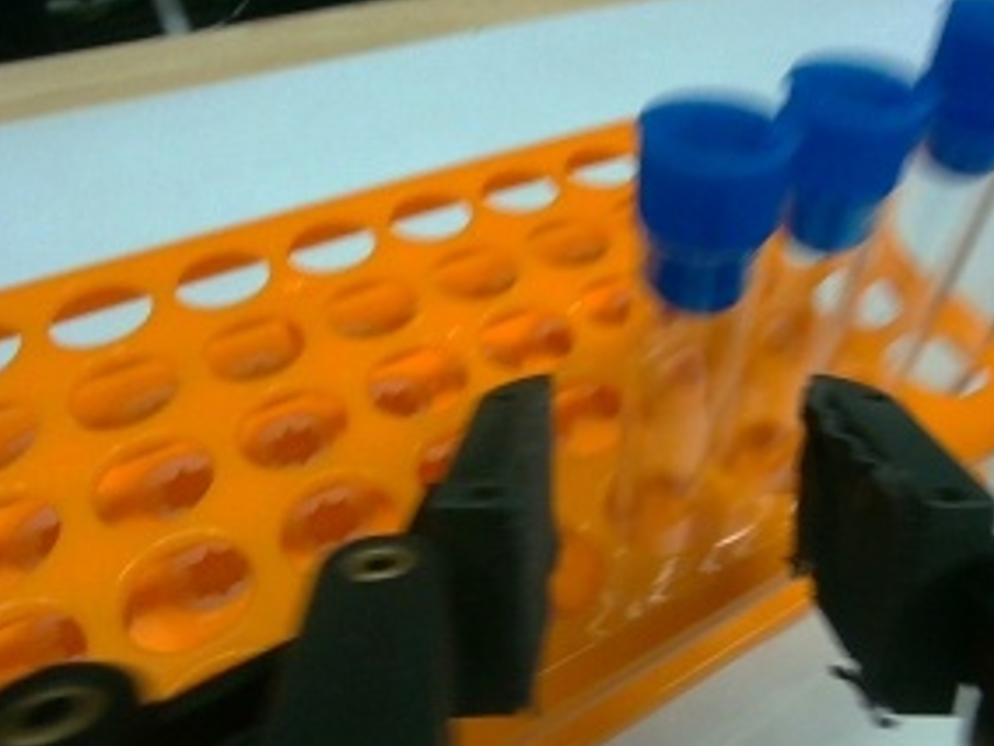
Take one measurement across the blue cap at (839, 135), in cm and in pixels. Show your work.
Actual span ≈ 2.1 cm
Opposite edges: (789, 227), (878, 64)
Span in the image = √((878 - 789)² + (227 - 64)²) = 186 px
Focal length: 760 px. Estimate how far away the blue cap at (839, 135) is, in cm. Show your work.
Distance = focal length × actual span / span in the image = 760 × 2.1 / 186 = 8.6 cm
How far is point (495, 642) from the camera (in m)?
0.077
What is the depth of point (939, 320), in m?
0.137
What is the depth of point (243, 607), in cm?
11.1
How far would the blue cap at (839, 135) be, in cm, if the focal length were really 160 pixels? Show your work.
Distance = focal length × actual span / span in the image = 160 × 2.1 / 186 = 1.8 cm
